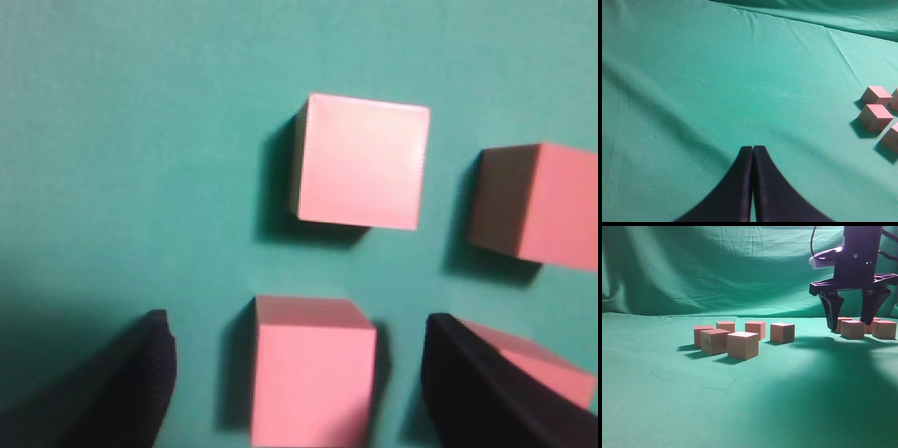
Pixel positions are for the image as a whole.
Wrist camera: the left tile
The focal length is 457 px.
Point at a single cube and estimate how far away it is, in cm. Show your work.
Position in the image: (314, 369)
Edges: (254, 370), (375, 375)
Size in pixels = sqrt((375 - 254)^2 + (375 - 370)^2) = 121 px
True size ≈ 3.0 cm
Depth = focal length * true size / size in pixels = 457 * 3.0 / 121 = 11.3 cm
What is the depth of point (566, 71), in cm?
14.9
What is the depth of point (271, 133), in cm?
14.0
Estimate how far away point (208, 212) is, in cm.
13.9
